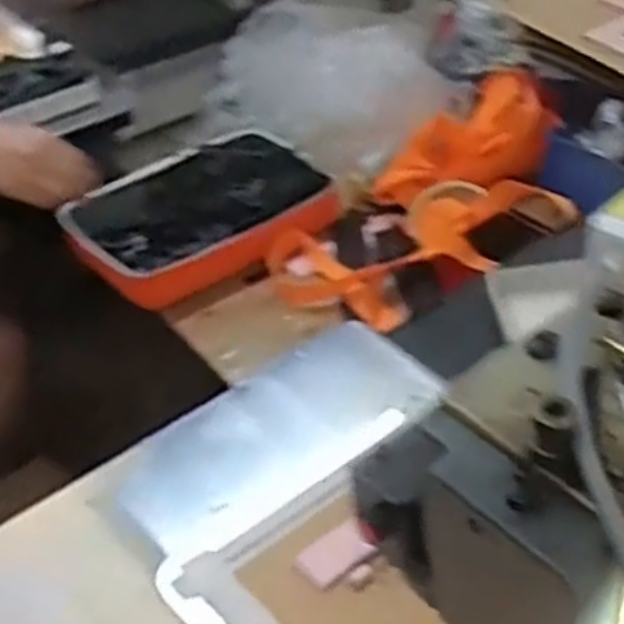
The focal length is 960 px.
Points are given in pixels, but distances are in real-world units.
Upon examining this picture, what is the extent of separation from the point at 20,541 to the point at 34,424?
902 mm

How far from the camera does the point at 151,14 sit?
157.6 cm

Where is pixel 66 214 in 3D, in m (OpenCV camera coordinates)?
(-0.259, -0.103, 1.089)

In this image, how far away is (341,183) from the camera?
1.113 metres

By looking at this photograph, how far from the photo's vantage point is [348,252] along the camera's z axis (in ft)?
3.521

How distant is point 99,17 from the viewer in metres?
1.570

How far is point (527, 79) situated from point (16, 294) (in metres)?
0.805

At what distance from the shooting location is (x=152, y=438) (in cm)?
74.1

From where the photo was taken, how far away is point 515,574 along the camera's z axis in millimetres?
364

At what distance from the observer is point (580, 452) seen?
1.153ft

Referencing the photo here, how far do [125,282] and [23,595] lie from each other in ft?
1.280

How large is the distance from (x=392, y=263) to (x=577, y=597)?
2.261ft

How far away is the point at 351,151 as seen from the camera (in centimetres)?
111.0

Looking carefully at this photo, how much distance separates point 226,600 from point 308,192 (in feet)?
1.840

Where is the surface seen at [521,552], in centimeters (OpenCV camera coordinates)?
(8.0, 9.2, 35.6)

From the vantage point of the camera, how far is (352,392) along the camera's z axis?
0.767 meters

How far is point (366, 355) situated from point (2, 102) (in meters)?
0.674

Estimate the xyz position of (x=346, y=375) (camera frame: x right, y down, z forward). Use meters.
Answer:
(0.029, 0.052, 0.779)
